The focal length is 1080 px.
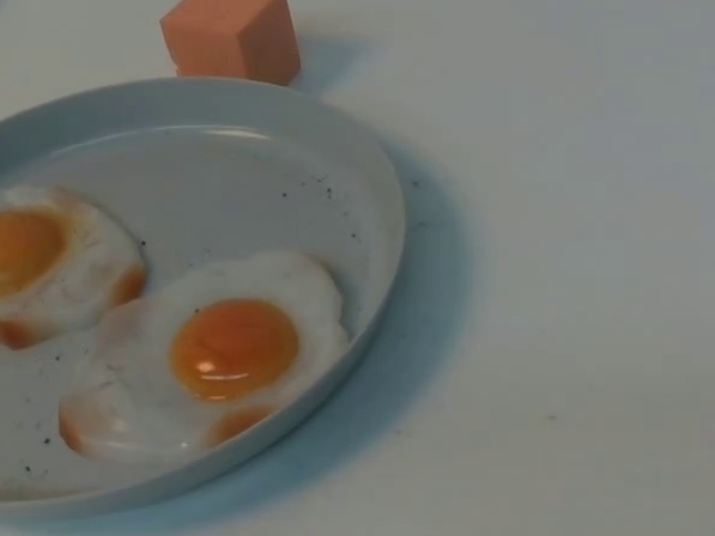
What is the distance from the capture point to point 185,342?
1.028 ft

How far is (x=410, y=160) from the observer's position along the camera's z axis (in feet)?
1.25

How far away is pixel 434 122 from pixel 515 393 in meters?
0.13

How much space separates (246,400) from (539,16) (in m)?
0.22

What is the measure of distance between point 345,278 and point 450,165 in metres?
0.07

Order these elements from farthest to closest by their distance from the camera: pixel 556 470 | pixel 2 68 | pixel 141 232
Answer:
pixel 2 68 > pixel 141 232 > pixel 556 470

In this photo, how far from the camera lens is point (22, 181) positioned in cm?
39.4

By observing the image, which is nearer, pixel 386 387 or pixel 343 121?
pixel 386 387

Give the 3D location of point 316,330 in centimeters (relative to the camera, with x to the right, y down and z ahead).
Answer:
(-1.2, 1.8, 31.3)

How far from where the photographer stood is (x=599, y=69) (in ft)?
1.32

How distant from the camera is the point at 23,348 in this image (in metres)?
0.33

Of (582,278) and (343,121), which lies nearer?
(582,278)

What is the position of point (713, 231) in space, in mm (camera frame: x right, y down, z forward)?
(109, -11, 331)

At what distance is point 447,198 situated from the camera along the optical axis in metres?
0.36

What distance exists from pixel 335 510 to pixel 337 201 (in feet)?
0.39

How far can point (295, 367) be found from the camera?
30.4 cm

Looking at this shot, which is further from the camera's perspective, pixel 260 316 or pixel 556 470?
pixel 260 316

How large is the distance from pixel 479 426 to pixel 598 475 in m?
0.04

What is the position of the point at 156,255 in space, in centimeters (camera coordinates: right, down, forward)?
(-6.5, -0.4, 35.6)

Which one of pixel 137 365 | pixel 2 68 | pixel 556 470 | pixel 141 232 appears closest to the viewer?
pixel 556 470

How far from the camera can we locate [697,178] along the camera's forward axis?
34.9 cm

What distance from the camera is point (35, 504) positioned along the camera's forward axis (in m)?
0.27

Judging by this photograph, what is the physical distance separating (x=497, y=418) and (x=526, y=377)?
0.02m
